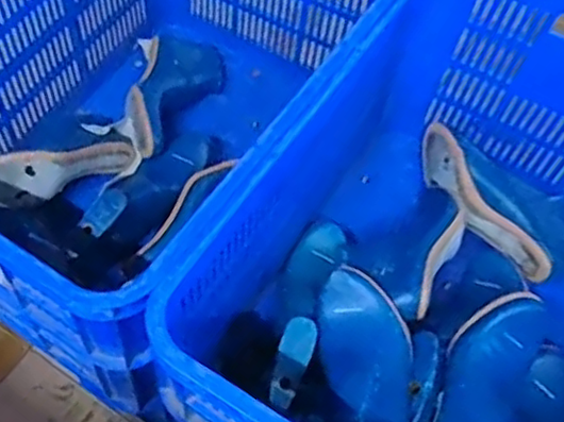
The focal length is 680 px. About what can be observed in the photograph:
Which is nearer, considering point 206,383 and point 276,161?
point 206,383

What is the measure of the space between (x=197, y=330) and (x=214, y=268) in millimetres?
102

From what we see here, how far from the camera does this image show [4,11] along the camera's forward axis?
827 millimetres

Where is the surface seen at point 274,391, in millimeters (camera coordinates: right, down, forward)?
(-10, 197, 738)

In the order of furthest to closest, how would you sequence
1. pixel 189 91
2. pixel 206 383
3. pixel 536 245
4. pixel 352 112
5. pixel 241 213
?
pixel 189 91 > pixel 536 245 > pixel 352 112 > pixel 241 213 > pixel 206 383

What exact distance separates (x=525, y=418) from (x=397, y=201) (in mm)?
360

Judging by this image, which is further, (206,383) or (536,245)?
(536,245)

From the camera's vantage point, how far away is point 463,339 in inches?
29.94

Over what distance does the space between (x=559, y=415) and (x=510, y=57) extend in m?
0.438

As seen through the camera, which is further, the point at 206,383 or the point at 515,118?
the point at 515,118

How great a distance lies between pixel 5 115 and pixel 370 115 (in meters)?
0.497

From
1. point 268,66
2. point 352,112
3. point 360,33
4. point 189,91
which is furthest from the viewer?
point 268,66

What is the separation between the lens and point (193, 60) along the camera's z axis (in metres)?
1.063

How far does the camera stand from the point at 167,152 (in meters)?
0.960

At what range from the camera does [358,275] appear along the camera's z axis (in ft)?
2.565

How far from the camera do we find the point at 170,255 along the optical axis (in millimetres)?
571

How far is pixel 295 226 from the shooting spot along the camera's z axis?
86.4 cm

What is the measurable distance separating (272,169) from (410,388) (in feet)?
0.955

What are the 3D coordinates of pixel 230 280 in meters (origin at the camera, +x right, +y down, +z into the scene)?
(-0.055, 0.072, 0.703)

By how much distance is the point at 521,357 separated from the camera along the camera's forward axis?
766 millimetres

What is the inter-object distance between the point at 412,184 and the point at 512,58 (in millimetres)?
213

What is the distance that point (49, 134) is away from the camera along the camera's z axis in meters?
1.014

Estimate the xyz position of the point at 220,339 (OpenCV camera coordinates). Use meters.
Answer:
(-0.074, 0.154, 0.803)
